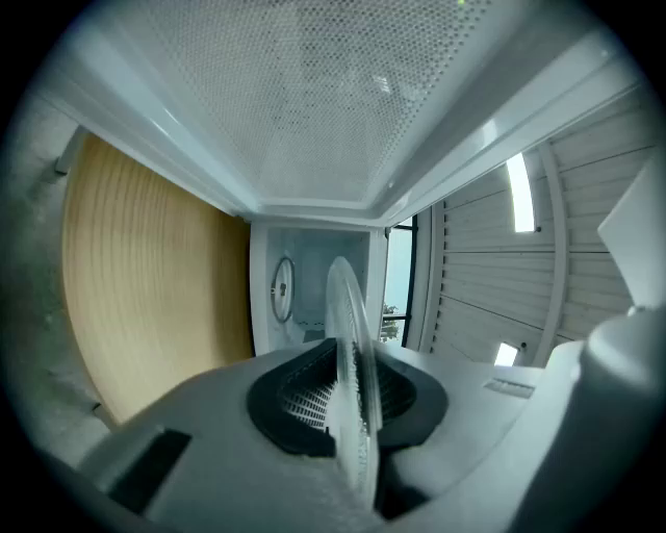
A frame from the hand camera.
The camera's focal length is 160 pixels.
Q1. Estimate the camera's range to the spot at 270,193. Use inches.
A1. 6

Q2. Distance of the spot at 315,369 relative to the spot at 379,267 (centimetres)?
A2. 21

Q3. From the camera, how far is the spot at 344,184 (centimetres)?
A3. 14

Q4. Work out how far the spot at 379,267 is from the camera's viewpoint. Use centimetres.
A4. 26

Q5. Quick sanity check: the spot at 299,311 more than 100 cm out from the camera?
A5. nope

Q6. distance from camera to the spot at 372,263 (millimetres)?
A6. 262

